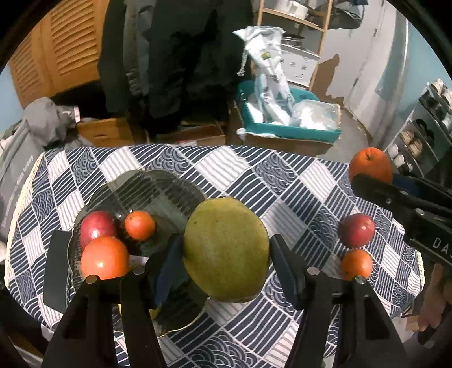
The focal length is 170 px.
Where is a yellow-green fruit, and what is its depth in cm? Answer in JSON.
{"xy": [226, 249], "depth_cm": 9.6}
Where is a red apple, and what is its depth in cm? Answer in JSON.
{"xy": [356, 229], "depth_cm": 24.3}
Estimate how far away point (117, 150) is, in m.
0.303
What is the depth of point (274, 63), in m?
0.460
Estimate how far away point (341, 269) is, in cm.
23.3
